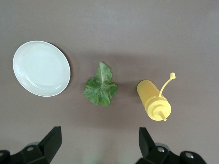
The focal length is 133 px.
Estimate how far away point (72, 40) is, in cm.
44.2
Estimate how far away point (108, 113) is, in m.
0.533
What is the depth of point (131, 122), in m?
0.545
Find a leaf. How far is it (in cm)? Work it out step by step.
Position in the image: (99, 87)
Edge pixels: (91, 102), (111, 72)
Size in the image = sqrt((111 - 91)^2 + (102 - 72)^2) = 36 px
Actual size: about 13.9 cm
Depth = focal length * actual size / size in the image = 133 * 13.9 / 36 = 51.4 cm
